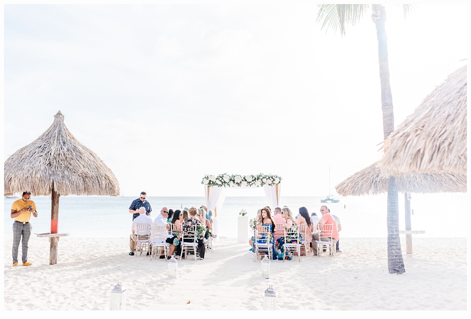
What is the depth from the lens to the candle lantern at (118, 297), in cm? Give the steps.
Edge pixels: (119, 281), (117, 310)
Physical size across the view ≈ 37.0 cm
Size in pixels = √((119 − 117)² + (310 − 281)²) = 29 px
Focal length ≈ 300 px
Distance from the camera = focal length × physical size ÷ size in pixels = 300 × 37.0 ÷ 29 = 382.8 cm
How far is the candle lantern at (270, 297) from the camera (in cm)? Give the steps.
Edge pixels: (271, 284), (269, 310)
Physical size across the view ≈ 32.6 cm
Size in pixels = √((271 − 269)² + (310 − 284)²) = 26 px
Distance from the camera = focal length × physical size ÷ size in pixels = 300 × 32.6 ÷ 26 = 376.2 cm
